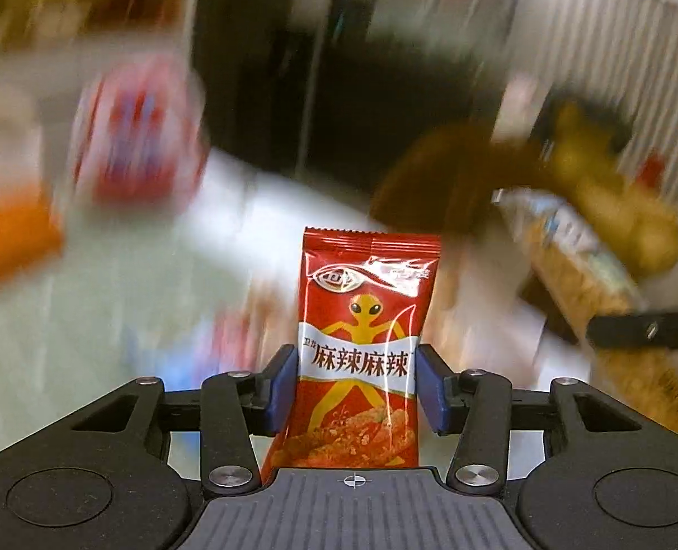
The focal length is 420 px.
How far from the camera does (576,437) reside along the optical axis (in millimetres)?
66

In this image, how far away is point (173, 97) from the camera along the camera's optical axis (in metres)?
0.531

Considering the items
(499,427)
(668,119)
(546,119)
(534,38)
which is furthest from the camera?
(534,38)

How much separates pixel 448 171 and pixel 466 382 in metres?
0.799

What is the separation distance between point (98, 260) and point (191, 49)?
1217 millimetres

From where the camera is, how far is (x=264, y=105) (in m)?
2.313

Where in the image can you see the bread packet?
(576,265)

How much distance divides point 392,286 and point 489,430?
0.094 m

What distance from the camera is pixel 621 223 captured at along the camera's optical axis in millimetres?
1509

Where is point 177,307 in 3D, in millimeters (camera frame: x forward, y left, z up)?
(442, 179, -37)

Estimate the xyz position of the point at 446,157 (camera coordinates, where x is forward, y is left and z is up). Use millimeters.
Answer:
(837, -224, 246)

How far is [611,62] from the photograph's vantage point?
331.7cm

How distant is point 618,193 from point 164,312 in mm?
2307

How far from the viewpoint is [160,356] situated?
38.1 cm

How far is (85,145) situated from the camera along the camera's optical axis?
50.6 centimetres

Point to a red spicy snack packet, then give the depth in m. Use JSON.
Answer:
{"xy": [366, 309], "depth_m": 0.160}

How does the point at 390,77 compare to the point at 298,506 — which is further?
the point at 390,77

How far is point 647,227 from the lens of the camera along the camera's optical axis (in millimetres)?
1634

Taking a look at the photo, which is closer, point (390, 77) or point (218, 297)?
point (218, 297)
